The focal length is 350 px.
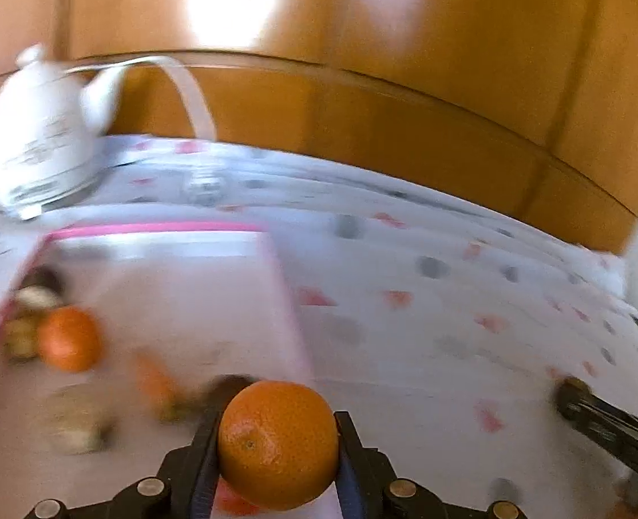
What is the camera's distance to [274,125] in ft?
1.48

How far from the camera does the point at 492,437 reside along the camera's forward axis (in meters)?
0.20

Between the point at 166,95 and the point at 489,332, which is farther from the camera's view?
the point at 166,95

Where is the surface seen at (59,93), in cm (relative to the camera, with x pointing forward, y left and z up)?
(26.0, 25.1, 18.9)

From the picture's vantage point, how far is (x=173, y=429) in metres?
0.15

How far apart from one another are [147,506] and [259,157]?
42.3cm

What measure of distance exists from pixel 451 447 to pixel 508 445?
55 millimetres

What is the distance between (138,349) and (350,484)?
0.16m

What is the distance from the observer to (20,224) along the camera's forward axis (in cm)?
26.5

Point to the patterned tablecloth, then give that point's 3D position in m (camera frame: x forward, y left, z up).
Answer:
(421, 301), at (0.311, -0.094, -0.035)

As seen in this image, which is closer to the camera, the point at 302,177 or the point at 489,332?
the point at 489,332

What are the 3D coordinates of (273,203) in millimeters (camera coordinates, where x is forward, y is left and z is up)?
(386, 49, 63)

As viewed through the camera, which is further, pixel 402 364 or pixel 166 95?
pixel 166 95

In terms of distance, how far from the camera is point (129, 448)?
0.14 metres

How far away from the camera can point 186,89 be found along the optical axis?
40.5cm

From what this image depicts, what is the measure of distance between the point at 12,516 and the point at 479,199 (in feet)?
2.11

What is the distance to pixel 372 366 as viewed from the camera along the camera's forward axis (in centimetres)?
22.7

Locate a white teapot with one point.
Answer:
[40, 134]

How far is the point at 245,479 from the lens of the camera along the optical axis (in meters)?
0.08
